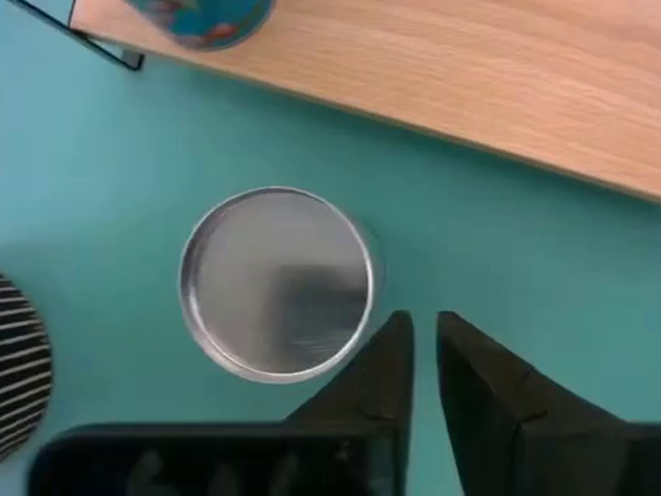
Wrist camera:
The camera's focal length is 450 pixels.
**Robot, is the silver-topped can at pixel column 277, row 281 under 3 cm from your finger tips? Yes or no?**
no

